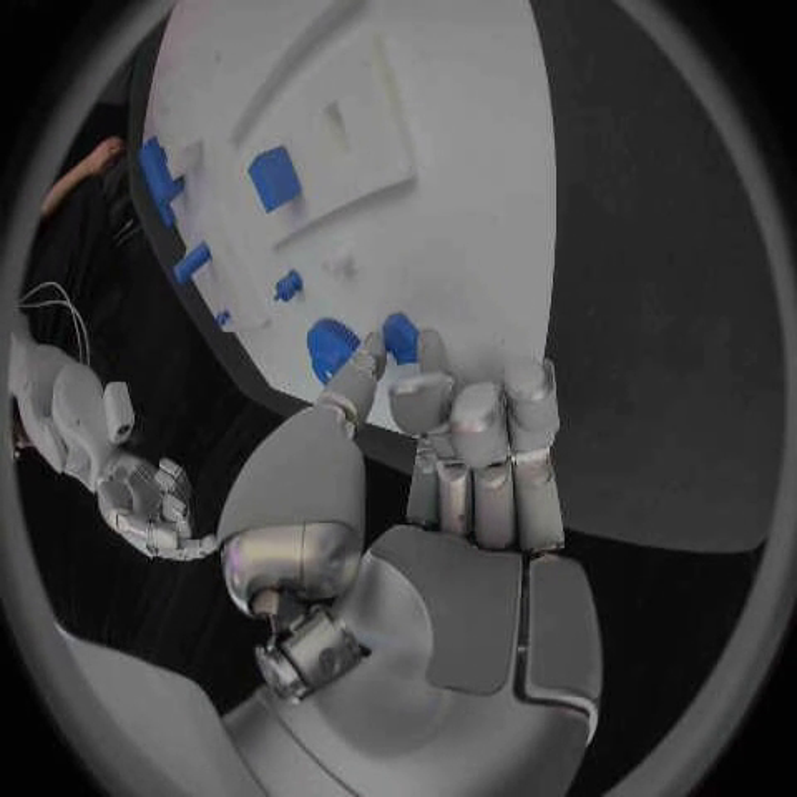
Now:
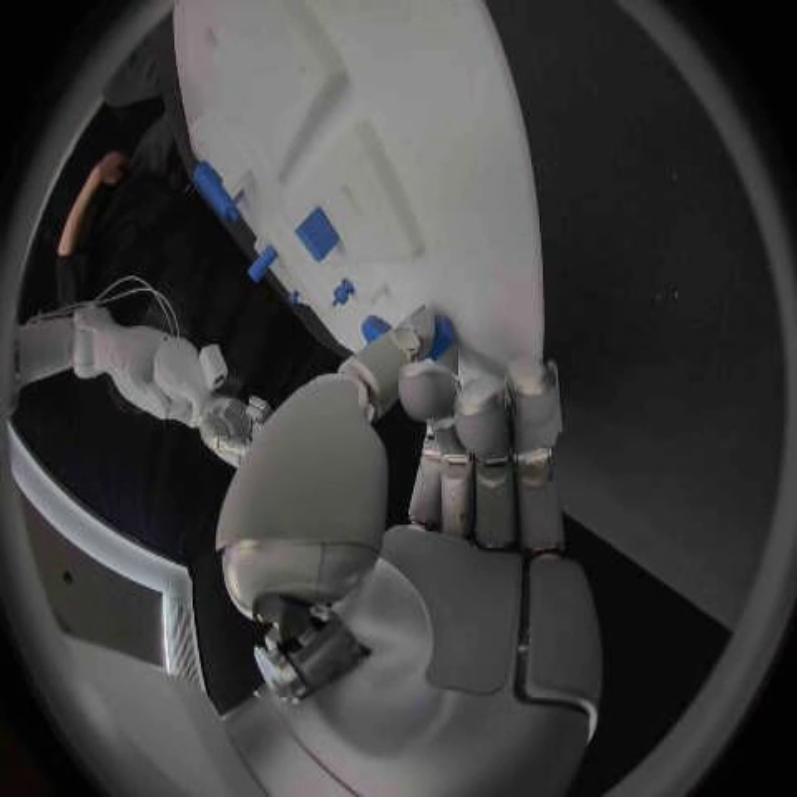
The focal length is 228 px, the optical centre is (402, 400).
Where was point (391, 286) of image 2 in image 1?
[357, 260]
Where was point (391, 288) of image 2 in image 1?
[356, 263]
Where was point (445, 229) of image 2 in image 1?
[451, 153]
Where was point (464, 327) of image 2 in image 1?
[454, 298]
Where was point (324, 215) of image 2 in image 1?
[288, 156]
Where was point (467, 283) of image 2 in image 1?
[469, 224]
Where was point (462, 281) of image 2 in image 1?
[462, 223]
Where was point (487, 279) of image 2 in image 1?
[496, 214]
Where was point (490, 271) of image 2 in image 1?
[502, 201]
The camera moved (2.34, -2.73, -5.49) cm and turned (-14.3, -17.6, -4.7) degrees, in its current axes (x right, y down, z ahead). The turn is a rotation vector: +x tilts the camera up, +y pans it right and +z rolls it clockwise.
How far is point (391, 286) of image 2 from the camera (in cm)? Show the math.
Match in image 1: (357, 260)
Lens distortion: too large to triangulate
Depth ≈ 16.0 cm
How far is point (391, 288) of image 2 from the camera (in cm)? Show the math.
Match in image 1: (356, 263)
Lens distortion: too large to triangulate
Depth ≈ 16.2 cm
